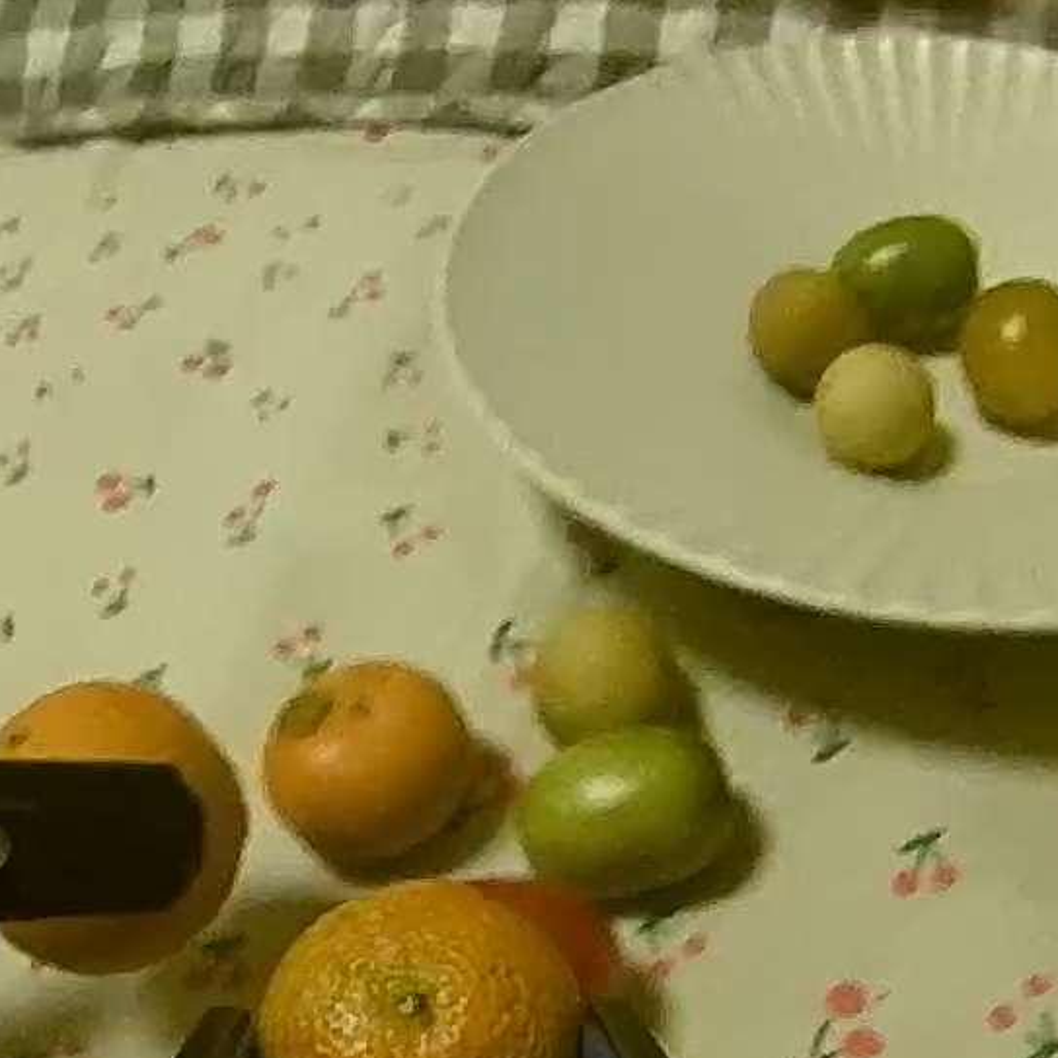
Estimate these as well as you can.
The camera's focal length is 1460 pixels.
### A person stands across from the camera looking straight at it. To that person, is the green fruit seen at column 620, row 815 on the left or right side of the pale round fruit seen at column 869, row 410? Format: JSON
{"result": "right"}

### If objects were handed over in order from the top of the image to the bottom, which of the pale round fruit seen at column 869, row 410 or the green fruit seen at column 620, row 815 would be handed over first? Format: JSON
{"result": "the pale round fruit"}

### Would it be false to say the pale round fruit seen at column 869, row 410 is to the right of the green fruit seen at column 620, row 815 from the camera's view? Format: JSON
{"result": "no"}

